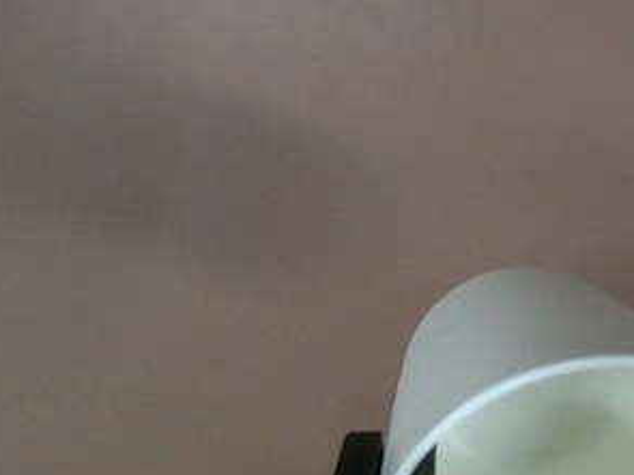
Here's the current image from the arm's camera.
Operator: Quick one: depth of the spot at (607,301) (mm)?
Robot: Around 192 millimetres.
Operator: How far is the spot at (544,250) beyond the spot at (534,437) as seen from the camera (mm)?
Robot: Around 134 millimetres.
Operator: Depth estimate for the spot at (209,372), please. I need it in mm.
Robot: Around 392 millimetres.
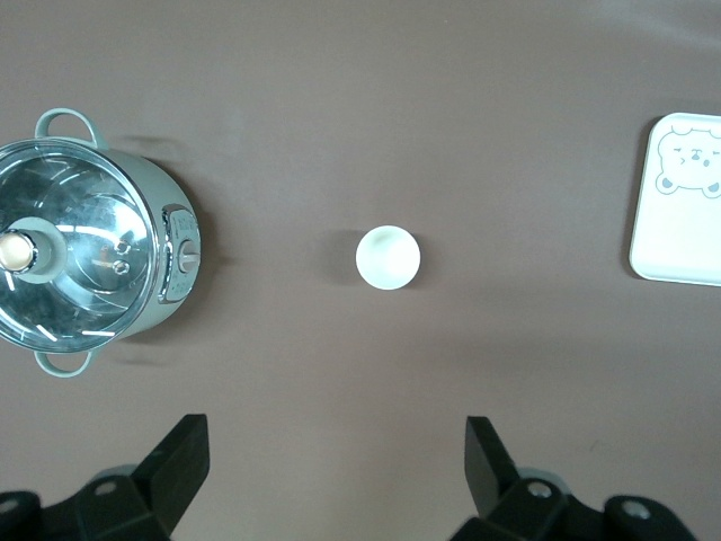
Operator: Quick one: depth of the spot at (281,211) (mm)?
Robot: Around 609 millimetres.
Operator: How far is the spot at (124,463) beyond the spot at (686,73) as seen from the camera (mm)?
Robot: Around 88 millimetres.
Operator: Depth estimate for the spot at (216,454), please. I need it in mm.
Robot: Around 652 millimetres.
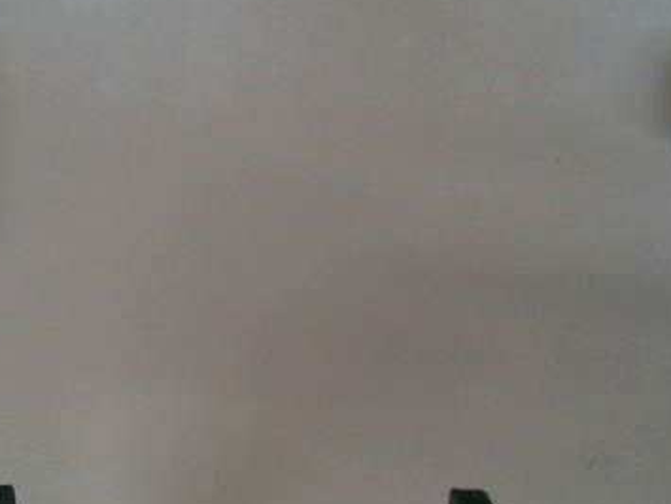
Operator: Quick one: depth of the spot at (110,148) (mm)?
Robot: Around 552 millimetres.
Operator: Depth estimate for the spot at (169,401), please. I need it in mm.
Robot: Around 613 millimetres.
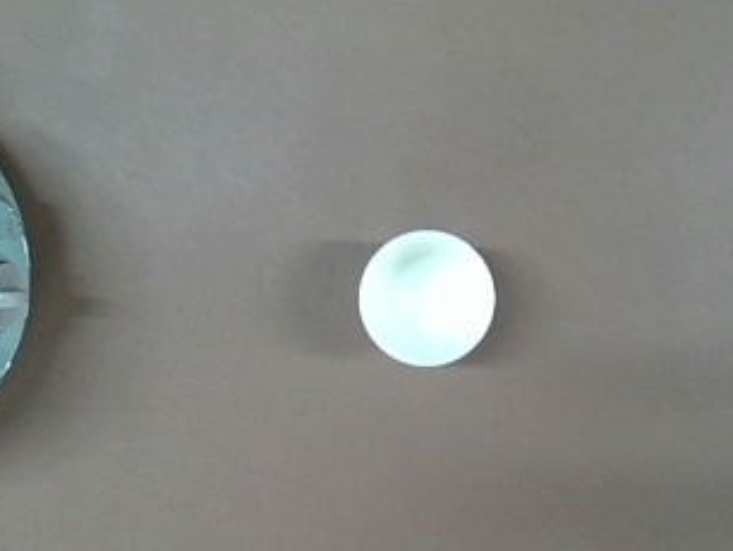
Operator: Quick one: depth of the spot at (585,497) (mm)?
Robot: Around 613 millimetres.
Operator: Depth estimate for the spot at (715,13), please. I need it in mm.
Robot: Around 597 millimetres.
